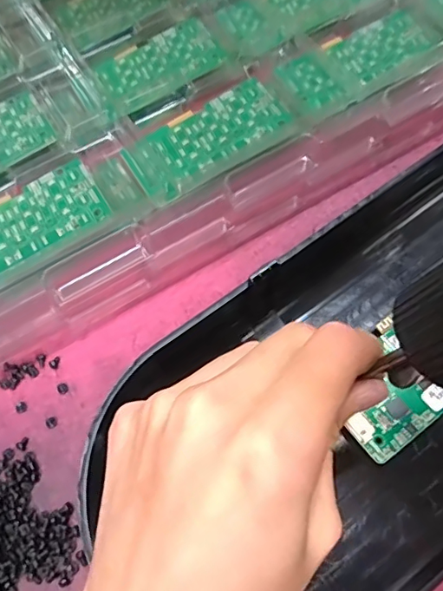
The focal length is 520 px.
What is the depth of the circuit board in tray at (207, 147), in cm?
30.4
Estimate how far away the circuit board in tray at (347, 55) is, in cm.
32.5
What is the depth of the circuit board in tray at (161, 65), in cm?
33.5
